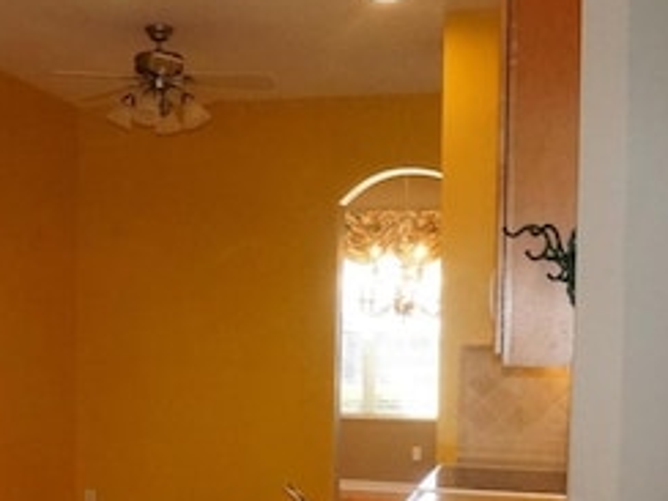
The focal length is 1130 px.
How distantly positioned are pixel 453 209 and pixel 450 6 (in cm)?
83

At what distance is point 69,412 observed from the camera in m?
6.56

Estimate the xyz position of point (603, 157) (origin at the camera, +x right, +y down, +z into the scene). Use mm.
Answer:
(461, -156, 2052)

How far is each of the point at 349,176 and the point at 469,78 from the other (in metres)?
1.89

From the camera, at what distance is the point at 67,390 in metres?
6.53

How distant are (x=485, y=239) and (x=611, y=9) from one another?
241 centimetres

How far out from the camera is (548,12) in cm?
314

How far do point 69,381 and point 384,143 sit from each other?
7.49 feet

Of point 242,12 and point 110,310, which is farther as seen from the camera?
point 110,310

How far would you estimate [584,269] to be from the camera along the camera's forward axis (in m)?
2.08

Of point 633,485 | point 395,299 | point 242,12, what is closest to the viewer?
point 633,485

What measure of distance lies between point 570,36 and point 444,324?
159 cm

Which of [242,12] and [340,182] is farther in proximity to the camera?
[340,182]

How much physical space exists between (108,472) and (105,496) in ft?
0.49

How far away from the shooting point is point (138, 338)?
662 cm

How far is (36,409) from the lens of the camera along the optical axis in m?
6.14

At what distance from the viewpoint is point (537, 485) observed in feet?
12.7

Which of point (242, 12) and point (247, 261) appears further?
point (247, 261)

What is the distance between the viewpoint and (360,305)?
1050 cm

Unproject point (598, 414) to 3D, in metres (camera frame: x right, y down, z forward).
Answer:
(0.46, 0.29, 2.02)

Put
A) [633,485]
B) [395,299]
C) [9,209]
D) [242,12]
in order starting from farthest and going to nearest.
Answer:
1. [395,299]
2. [9,209]
3. [242,12]
4. [633,485]

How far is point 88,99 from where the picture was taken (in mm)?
6398

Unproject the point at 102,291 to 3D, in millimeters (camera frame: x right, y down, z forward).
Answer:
(-1382, 244, 6676)
